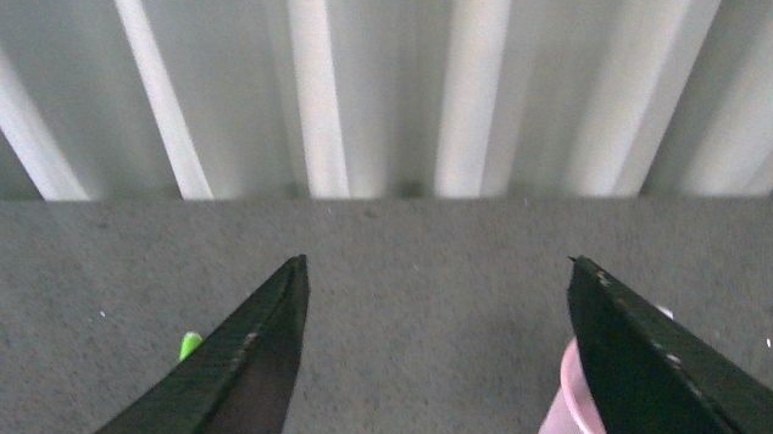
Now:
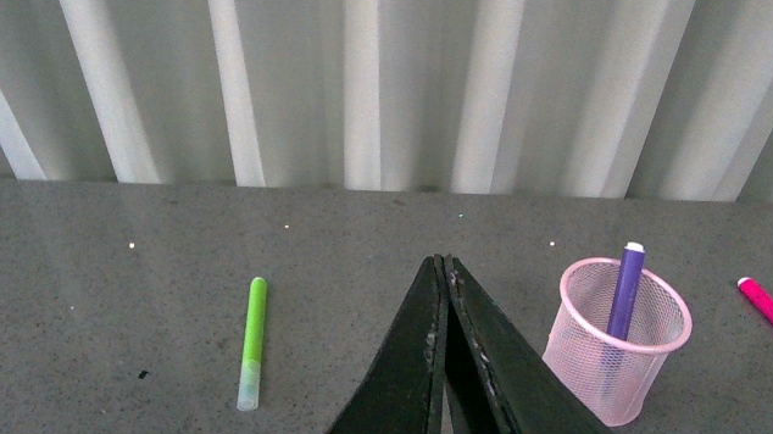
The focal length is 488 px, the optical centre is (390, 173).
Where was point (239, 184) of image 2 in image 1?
[184, 197]
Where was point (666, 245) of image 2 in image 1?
[689, 260]
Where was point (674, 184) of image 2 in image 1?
[698, 179]
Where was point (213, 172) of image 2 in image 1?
[156, 181]
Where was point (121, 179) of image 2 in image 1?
[45, 197]
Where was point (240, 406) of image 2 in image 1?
out of view
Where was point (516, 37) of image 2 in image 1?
[505, 14]
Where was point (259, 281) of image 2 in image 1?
[192, 335]
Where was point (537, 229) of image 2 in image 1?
[534, 245]
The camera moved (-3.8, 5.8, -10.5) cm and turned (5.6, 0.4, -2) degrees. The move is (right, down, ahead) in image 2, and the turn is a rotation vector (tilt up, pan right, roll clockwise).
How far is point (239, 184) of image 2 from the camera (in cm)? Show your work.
Match in image 1: (184, 197)
Lens distortion: small
Corrected for the turn = (184, 197) rotated by (-5.6, -0.4, 2) degrees = (177, 238)
Parallax in x = 177 - 239 = -62 px
Pixels from centre = 177 - 390 = -213 px
Depth = (focal length * move right - pixels from centre * move ahead) / parallax = (488 * (-3.8) - (-213) * (-10.5)) / (-62) = (-1854.4 - 2236.5) / (-62) = -4090.9 / (-62) = 66.0 cm
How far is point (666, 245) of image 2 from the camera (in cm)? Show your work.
Match in image 1: (689, 260)
Lens distortion: small
Corrected for the turn = (689, 260) rotated by (-5.6, -0.4, 2) degrees = (687, 320)
Parallax in y = 320 - 245 = 75 px
Pixels from centre = 320 - 173 = 147 px
Depth = (focal length * move down - pixels from centre * move ahead) / parallax = (488 * 5.8 - 147 * (-10.5)) / 75 = (2830.4 - (-1543.5)) / 75 = 4373.9 / 75 = 58.3 cm
